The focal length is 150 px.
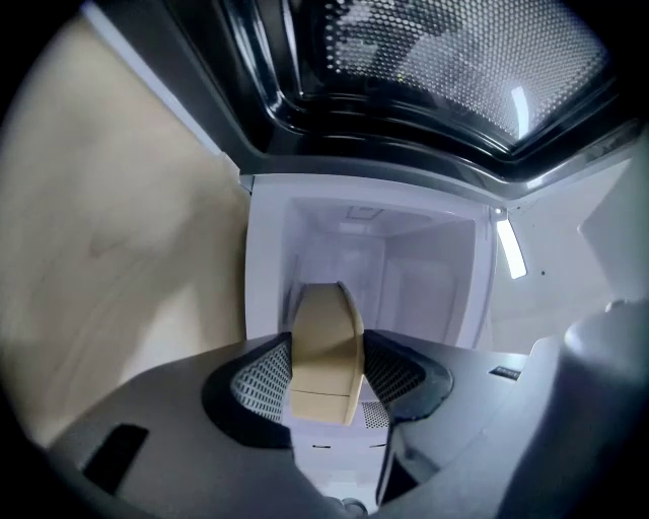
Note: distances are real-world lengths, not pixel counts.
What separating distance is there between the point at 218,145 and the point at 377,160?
9.3cm

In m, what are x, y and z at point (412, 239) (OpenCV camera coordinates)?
(0.144, -0.031, 0.236)

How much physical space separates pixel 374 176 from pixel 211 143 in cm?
10.2

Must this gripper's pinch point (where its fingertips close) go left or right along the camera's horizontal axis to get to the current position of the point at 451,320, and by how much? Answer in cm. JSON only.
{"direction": "right", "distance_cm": 12.4}

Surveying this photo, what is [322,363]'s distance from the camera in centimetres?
9.0

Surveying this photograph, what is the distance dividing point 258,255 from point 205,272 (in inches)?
1.62

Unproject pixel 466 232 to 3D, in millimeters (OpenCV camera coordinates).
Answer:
(136, -25, 117)

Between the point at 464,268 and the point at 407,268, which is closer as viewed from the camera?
the point at 464,268

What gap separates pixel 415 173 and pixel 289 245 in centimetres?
11.5

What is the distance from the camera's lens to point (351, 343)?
0.303ft

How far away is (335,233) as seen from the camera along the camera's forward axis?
37.4 centimetres

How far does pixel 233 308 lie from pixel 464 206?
230mm

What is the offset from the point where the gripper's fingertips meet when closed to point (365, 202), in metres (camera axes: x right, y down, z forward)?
(0.022, -0.097, 0.003)

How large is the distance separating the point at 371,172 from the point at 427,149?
1.43 inches

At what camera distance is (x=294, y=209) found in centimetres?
13.6

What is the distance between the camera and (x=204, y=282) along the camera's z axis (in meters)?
0.088

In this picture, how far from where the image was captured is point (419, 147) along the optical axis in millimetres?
61

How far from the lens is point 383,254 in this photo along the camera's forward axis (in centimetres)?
37.2

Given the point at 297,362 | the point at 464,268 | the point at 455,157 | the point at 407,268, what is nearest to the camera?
the point at 455,157

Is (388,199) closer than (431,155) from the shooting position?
No

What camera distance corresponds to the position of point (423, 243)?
0.201 meters

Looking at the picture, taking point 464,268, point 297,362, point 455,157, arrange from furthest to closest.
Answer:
point 464,268 → point 297,362 → point 455,157

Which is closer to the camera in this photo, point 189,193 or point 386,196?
point 189,193

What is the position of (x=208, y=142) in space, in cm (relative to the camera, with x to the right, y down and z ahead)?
(-6.6, -6.5, 6.1)

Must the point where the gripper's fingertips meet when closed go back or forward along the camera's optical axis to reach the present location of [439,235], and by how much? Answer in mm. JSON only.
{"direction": "forward", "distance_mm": 51}

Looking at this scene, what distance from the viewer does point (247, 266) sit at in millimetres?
117

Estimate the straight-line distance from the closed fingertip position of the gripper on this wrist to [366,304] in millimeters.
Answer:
303
